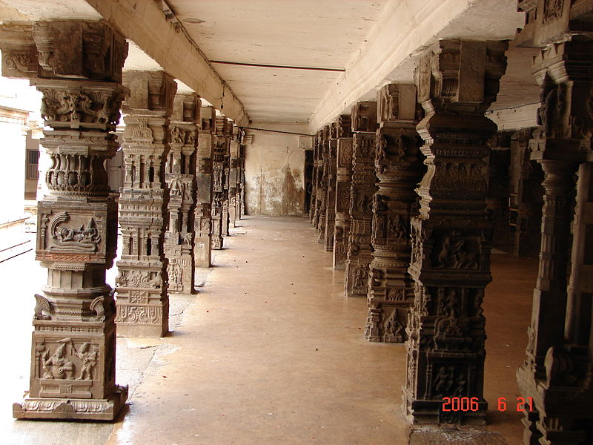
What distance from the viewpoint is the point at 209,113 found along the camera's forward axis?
10.1 meters

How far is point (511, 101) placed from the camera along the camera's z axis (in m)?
10.8

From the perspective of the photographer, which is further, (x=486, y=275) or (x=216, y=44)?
(x=216, y=44)

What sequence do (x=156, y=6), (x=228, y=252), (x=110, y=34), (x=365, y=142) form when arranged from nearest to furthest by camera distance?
(x=110, y=34)
(x=156, y=6)
(x=365, y=142)
(x=228, y=252)

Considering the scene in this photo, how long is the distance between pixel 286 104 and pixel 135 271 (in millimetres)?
8917

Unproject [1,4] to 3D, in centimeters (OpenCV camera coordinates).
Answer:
(-211, -156, 425)

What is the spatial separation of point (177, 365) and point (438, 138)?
137 inches

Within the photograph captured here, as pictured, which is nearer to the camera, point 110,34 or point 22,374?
point 110,34

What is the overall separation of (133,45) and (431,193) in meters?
2.77

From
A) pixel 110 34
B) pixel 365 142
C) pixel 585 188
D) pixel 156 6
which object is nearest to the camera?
pixel 585 188

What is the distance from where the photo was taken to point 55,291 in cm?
453

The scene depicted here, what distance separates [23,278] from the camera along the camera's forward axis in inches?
403

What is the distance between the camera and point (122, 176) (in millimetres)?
25750

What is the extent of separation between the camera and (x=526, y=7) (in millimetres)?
2758

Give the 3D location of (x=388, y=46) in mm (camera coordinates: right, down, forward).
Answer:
(846, -1627, 5477)

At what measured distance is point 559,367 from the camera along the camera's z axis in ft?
8.52

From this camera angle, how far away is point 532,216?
13.9 metres

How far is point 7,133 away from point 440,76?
12597 mm

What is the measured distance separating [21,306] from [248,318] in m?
3.14

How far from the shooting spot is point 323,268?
12.1m

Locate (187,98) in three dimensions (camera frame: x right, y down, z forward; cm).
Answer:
(-149, -171, 815)

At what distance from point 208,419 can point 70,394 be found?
1091 mm

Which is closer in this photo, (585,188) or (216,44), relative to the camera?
(585,188)
